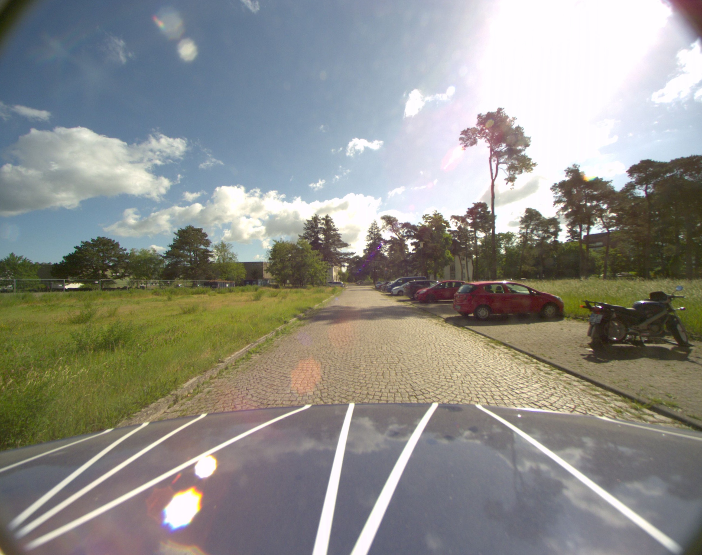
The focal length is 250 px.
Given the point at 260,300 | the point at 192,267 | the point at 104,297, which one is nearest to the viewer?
the point at 260,300

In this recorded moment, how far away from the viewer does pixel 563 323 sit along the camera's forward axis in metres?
9.37

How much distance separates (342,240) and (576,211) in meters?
50.5

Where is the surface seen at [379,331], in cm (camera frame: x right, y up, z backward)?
(89, -169, -812)

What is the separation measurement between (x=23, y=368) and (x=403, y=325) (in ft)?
29.8

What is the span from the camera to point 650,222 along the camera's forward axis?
3784 centimetres

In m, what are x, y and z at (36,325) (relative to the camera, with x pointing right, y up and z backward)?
(-12.44, -1.78, -9.70)

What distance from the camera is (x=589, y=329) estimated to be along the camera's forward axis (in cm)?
544

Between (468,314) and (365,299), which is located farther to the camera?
(365,299)

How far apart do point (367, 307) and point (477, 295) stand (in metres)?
7.77

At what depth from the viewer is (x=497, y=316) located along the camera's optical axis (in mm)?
9187

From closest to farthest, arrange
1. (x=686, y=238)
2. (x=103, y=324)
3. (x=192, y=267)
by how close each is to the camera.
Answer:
1. (x=103, y=324)
2. (x=686, y=238)
3. (x=192, y=267)

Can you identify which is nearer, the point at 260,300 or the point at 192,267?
the point at 260,300

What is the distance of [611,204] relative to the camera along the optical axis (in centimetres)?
3995

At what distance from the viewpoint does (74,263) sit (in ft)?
229

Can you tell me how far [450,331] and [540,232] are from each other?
81370mm

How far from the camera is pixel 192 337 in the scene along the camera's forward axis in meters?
6.92

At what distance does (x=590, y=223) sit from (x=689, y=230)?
16.6 metres

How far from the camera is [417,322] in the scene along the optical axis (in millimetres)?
10307

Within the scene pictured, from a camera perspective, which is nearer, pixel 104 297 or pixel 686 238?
pixel 104 297

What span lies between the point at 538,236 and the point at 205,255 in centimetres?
9619

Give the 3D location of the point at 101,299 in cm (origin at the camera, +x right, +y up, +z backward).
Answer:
(-2366, -181, -2329)

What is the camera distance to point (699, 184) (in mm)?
34223
